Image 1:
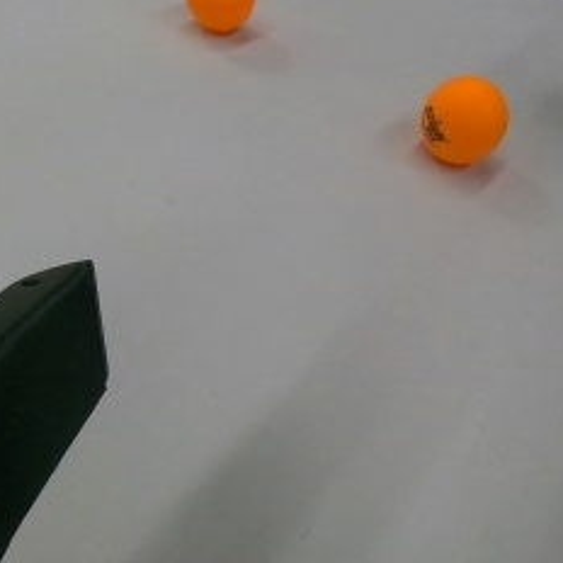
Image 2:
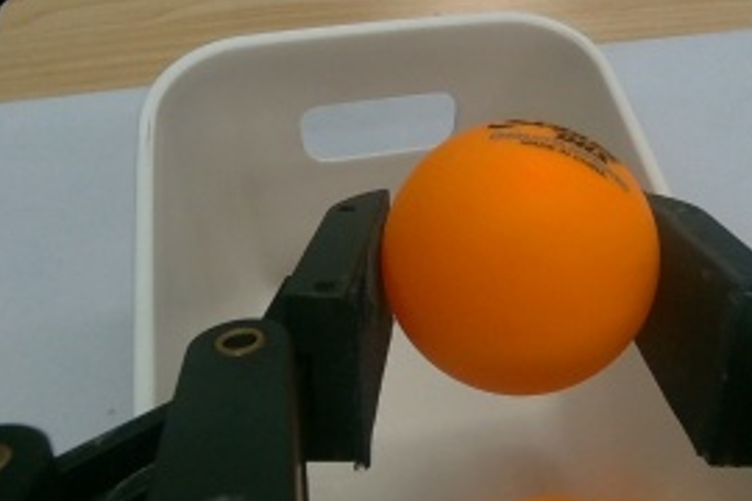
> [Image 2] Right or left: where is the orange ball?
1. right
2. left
1
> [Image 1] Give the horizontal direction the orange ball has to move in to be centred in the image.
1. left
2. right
1
